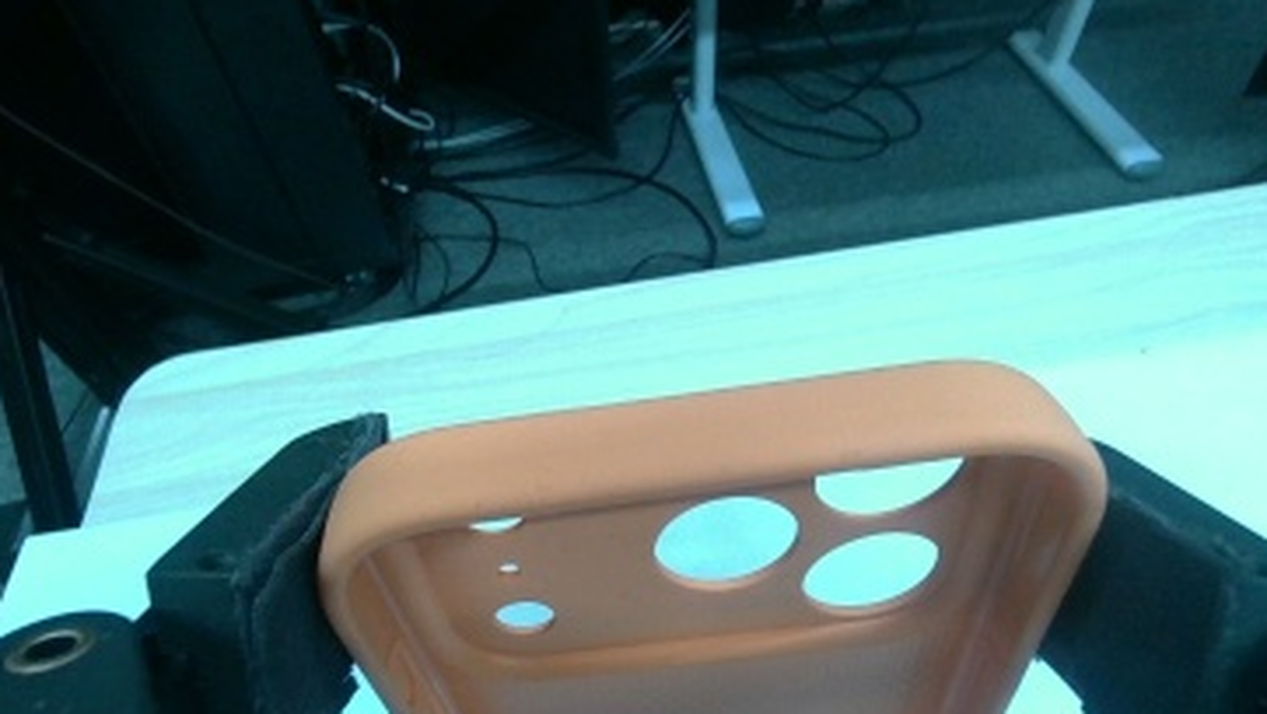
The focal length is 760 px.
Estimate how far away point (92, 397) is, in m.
1.16
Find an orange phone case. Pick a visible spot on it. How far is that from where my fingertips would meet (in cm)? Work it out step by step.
Where the fingertips would meet: at (687, 463), depth ≈ 11.4 cm
Orange phone case: at (624, 687), depth ≈ 9.2 cm
Forward = object depth − fingertip depth = 9.2 − 11.4 = -2.2 cm
Right of the fingertips ≈ -0.9 cm
Down from the fingertips ≈ 2.6 cm
Straight-line distance = √(forward² + right² + down²) = √((-2.2)² + (-0.9)² + 2.6²) = 3.5 cm
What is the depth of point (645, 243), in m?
1.37
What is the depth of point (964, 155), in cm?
143.7
